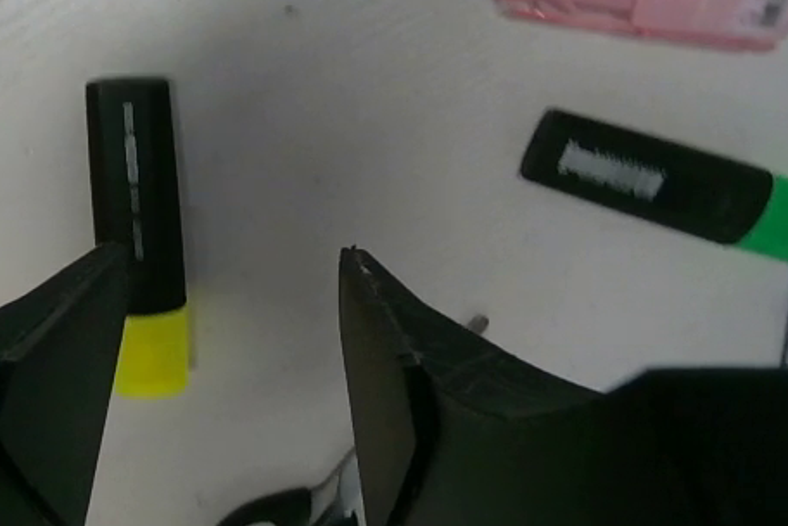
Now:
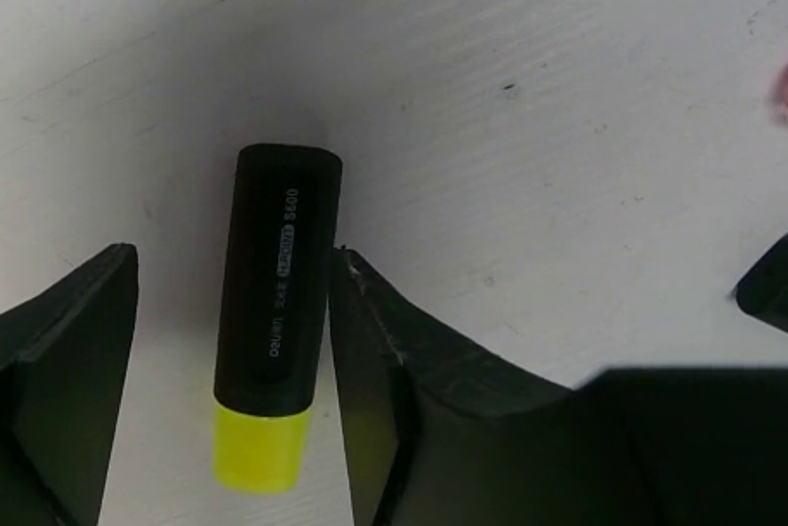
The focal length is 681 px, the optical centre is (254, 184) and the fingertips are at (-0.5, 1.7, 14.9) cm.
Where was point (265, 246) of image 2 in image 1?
[117, 160]
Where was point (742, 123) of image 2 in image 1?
[478, 19]
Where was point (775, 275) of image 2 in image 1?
[547, 148]
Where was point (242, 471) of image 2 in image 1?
[143, 379]
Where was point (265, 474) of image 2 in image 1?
[162, 378]
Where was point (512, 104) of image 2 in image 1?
[295, 22]
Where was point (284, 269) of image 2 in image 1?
[133, 176]
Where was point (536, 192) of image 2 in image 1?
[333, 93]
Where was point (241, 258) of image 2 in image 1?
[99, 172]
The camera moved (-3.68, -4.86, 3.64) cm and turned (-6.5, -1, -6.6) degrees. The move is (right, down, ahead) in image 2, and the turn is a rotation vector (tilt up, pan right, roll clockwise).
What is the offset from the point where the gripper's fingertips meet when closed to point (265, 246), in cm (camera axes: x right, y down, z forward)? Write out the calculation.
Same point in image 1: (117, 160)
Lens distortion: small
Without the rotation = (117, 160) rotated by (6.5, 1, 6.6) degrees = (136, 67)
Parallax in y = 67 - 246 = -179 px
Pixels from centre = 67 - 184 = -117 px
Depth = (focal length * move down - pixels from centre * move ahead) / parallax = (681 * (-4.86) - (-117) * 3.64) / (-179) = (-3309.66 - (-425.88)) / (-179) = -2883.78 / (-179) = 16.1 cm
Right of the camera = (x - centre x) * depth / focal length = (265 - 254) * 16.1 / 681 = 0.3 cm
Down from the camera = (y - centre y) * depth / focal length = (246 - 184) * 16.1 / 681 = 1.5 cm
From the fingertips = (right, down, depth) - fingertips = (0.3, 1.5, 16.1) - (-0.5, 1.7, 14.9) = (0.8, -0.2, 1.2) cm
Is that point where the fingertips would close? maybe
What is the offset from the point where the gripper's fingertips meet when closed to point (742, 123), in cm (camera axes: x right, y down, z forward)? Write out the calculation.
Same point in image 1: (478, 19)
Lens distortion: small
Without the rotation = (478, 19) rotated by (6.5, 1, 6.6) degrees = (522, -38)
Parallax in x = 522 - 742 = -220 px
Pixels from centre = 522 - 254 = 268 px
Depth = (focal length * move right - pixels from centre * move ahead) / parallax = (681 * (-3.68) - 268 * 3.64) / (-220) = (-2506.08 - 975.52) / (-220) = -3481.6 / (-220) = 15.8 cm
Right of the camera: about 11.5 cm
Down from the camera: about -1.4 cm
From the fingertips = (right, down, depth) - fingertips = (11.5, -1.4, 15.8) - (-0.5, 1.7, 14.9) = (12.0, -3.1, 0.9) cm
Is that point where the fingertips would close? no
